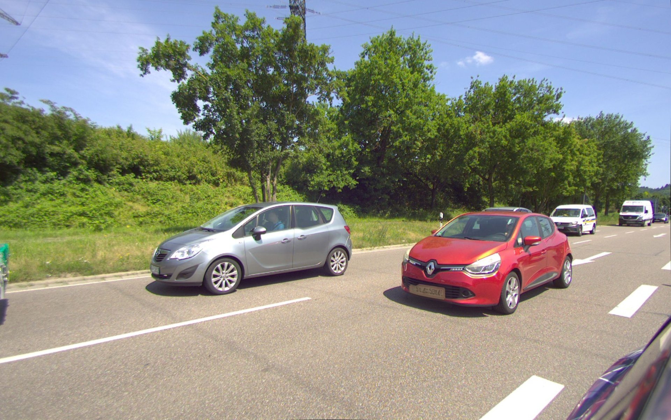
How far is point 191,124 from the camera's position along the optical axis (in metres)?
11.7

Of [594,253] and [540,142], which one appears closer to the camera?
[594,253]

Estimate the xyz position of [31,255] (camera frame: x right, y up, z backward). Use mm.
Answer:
(-6380, -1007, -7385)

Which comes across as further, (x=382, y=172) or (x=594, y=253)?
(x=382, y=172)

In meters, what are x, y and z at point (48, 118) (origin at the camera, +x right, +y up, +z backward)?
(-13.62, 4.05, -16.74)

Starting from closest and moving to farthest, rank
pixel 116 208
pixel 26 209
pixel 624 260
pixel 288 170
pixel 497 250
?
1. pixel 497 250
2. pixel 624 260
3. pixel 26 209
4. pixel 116 208
5. pixel 288 170

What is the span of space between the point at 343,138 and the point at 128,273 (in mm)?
18719

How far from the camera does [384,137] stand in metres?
27.2

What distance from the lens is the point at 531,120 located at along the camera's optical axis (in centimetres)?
2079

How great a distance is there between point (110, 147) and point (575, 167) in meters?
36.4

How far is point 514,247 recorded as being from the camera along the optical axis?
5.23 metres

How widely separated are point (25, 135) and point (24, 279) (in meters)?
11.7

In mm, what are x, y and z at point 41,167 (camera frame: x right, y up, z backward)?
(-13752, 1783, -16486)

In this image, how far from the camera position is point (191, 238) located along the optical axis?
5790 millimetres

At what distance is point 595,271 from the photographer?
8174mm

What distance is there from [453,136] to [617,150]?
3375 centimetres

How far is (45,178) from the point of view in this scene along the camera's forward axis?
1606 cm

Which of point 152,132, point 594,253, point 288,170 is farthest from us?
point 288,170

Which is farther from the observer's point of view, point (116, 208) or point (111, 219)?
point (116, 208)

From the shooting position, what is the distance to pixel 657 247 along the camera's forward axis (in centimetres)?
1349

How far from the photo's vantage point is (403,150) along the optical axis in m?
28.3

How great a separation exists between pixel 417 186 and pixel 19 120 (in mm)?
34679

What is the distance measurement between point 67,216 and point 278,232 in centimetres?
1194
